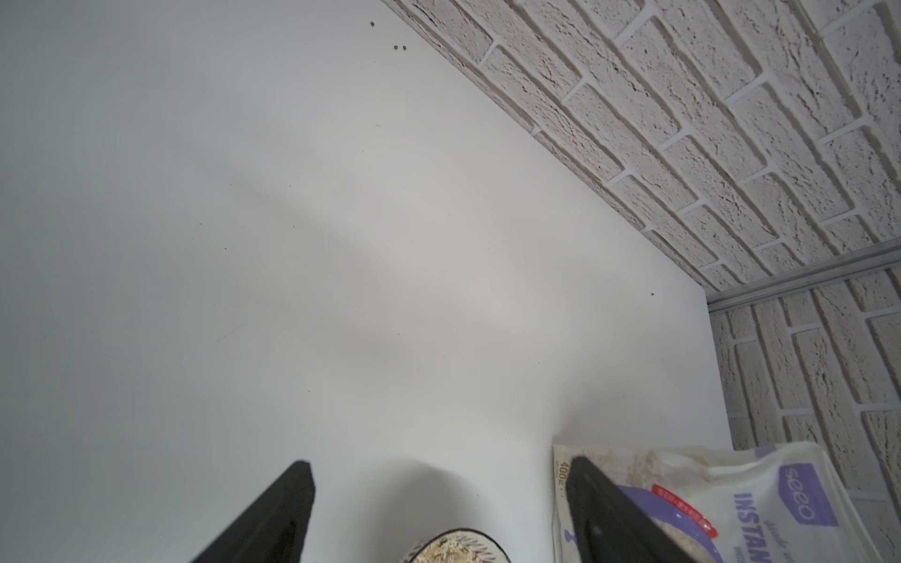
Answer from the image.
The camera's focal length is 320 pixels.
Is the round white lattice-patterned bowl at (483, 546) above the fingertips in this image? No.
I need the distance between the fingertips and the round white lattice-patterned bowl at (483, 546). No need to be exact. Around 18 centimeters to the round white lattice-patterned bowl.
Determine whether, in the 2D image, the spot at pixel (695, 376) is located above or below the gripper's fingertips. The spot at pixel (695, 376) appears above the gripper's fingertips in the 2D image.
